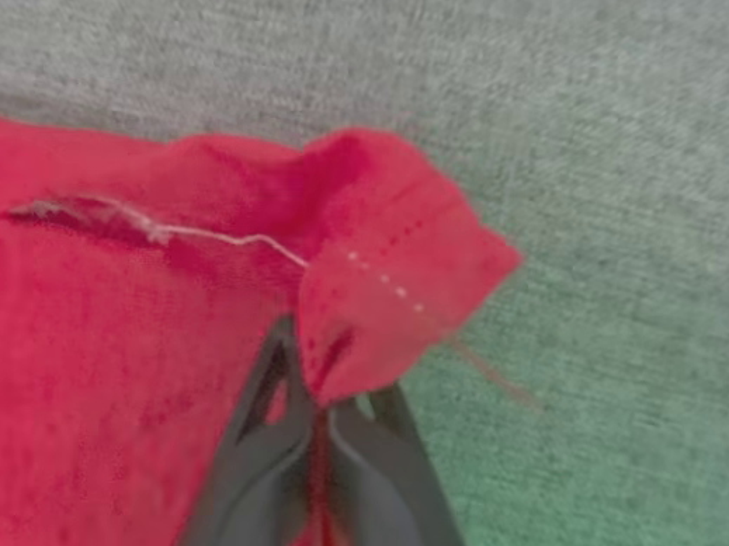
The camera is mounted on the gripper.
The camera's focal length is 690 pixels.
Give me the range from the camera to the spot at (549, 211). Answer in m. 0.123
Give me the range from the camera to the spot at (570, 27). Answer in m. 0.123
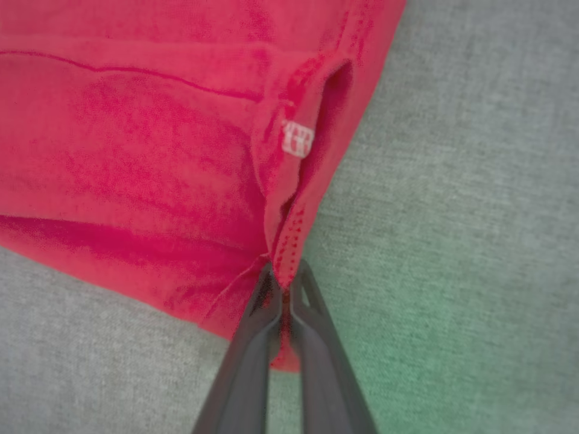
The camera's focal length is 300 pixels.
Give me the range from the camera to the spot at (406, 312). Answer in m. 0.097
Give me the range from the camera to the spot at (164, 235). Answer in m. 0.095
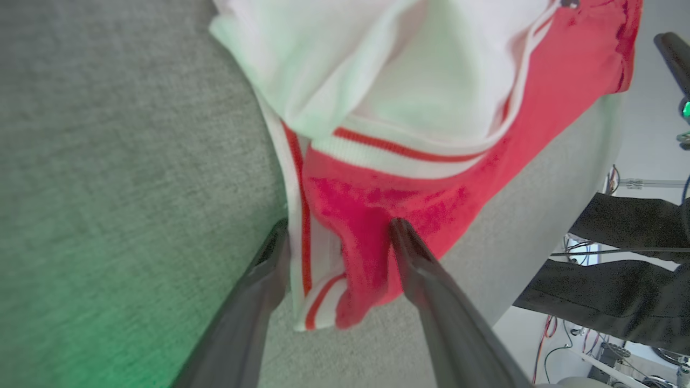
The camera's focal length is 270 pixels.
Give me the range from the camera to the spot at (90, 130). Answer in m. 0.068
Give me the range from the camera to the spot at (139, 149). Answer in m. 0.073
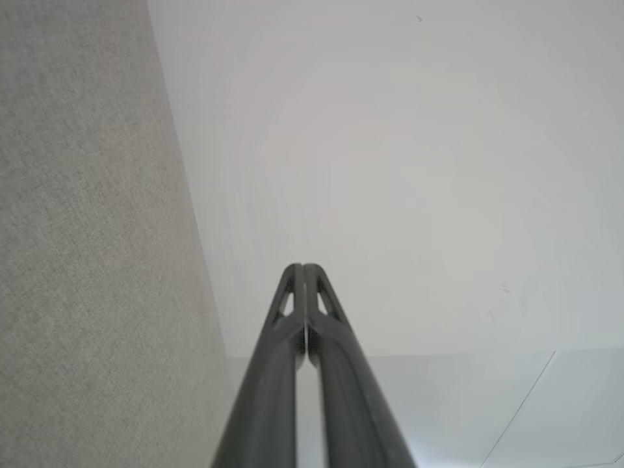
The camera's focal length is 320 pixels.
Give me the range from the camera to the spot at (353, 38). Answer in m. 0.451
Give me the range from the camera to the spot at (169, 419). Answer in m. 0.321
